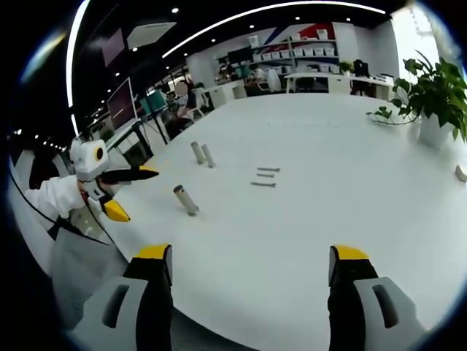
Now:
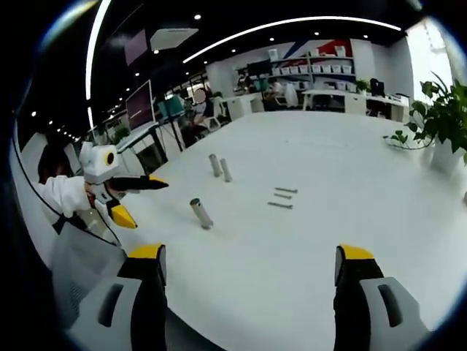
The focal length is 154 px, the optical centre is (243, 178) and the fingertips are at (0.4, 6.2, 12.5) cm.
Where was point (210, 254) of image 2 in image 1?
[198, 240]
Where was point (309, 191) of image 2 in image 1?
[291, 171]
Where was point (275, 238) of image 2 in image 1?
[259, 217]
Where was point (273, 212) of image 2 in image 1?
[256, 192]
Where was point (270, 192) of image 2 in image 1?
[252, 173]
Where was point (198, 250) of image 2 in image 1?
[186, 237]
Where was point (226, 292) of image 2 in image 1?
[217, 276]
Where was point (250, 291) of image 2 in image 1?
[240, 274]
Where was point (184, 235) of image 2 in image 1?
[172, 224]
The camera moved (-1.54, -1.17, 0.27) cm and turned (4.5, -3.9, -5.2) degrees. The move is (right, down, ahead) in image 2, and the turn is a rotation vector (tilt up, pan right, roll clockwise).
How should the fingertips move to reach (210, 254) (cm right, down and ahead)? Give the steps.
In image 1: (198, 240)
Lens distortion: small
Corrected for the turn = (198, 240) rotated by (-4.5, 3.9, 5.2) degrees = (202, 249)
Shift in x = 202 − 210 = -8 px, too small to triangulate
Estimated depth ≈ 23.2 cm
Right of the camera ≈ -5.5 cm
Down from the camera ≈ 12.8 cm
Offset = (right, down, depth) − fingertips = (-5.5, 12.8, 23.2) − (0.4, 6.2, 12.5) = (-5.9, 6.6, 10.7) cm
If I closed now, would that point be between the fingertips? no
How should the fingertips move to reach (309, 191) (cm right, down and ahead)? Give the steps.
In image 1: (291, 171)
Lens distortion: small
Corrected for the turn = (291, 171) rotated by (-4.5, 3.9, 5.2) degrees = (303, 188)
Shift in x = 303 − 309 = -6 px, too small to triangulate
Estimated depth ≈ 30.9 cm
Right of the camera ≈ 14.1 cm
Down from the camera ≈ 2.9 cm
Offset = (right, down, depth) − fingertips = (14.1, 2.9, 30.9) − (0.4, 6.2, 12.5) = (13.7, -3.3, 18.4) cm
If I closed now, would that point be between the fingertips? no
